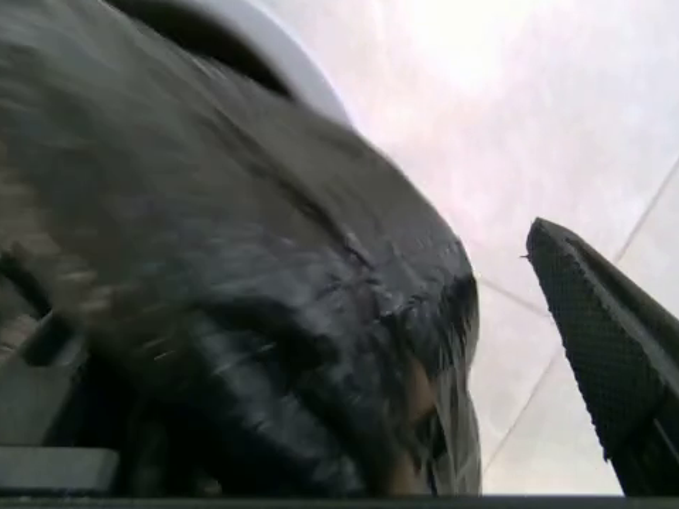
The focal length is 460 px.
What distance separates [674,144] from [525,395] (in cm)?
20.7

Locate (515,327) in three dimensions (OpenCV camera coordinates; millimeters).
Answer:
(134, 55, 353)

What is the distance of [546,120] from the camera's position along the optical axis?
13.92 inches

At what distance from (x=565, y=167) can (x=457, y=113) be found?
92 millimetres

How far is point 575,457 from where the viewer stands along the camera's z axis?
33.7 cm

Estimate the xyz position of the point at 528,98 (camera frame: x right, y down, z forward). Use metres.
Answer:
(0.145, -0.120, 0.357)

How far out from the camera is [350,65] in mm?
401

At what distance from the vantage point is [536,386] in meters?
0.347

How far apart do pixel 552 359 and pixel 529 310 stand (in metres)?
0.039

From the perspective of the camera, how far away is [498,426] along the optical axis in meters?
0.354

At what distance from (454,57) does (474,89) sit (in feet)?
0.103

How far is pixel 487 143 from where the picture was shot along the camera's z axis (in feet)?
1.204

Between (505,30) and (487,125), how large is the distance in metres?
0.074

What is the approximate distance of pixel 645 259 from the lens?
32.8 centimetres

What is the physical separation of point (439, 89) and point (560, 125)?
97 millimetres

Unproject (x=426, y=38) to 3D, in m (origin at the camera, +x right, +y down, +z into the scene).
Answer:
(0.072, -0.178, 0.381)

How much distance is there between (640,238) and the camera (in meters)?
0.330

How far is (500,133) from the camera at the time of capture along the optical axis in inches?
14.34
